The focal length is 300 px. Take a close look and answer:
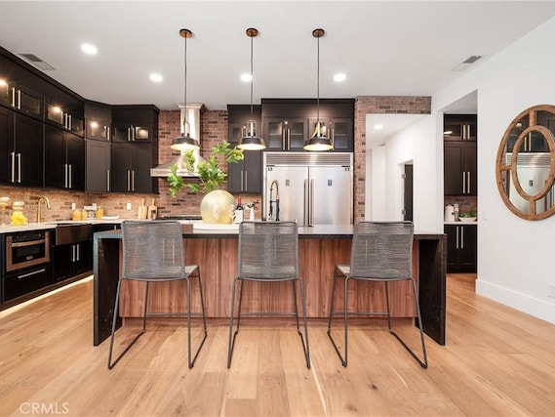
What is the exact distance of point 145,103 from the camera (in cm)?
519

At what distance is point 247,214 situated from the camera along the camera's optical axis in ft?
17.5

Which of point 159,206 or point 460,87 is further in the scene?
point 159,206

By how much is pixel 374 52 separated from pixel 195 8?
2.06 m

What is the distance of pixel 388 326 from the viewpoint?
2702mm

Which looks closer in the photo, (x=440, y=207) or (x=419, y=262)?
(x=419, y=262)

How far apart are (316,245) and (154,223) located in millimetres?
1369

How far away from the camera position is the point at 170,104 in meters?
5.30

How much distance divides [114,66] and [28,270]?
2.70m

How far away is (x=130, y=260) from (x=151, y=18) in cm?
234

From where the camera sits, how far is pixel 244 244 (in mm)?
2060

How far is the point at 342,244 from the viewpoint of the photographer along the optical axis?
2.66m

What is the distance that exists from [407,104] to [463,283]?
291cm

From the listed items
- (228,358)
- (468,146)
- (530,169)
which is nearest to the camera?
(228,358)

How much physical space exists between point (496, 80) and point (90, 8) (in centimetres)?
444

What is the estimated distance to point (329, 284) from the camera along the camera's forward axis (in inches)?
105

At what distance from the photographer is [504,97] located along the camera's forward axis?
354cm

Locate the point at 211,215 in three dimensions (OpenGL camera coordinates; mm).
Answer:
(-623, -64, -2748)

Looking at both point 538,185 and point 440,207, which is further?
point 440,207

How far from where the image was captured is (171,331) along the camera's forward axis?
99.7 inches

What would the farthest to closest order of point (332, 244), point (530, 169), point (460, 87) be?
point (460, 87) > point (530, 169) > point (332, 244)

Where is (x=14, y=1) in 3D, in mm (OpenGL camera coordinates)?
(-2355, 1847, -2549)

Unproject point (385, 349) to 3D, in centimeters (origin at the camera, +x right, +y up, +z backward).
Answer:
(82, -107, -231)
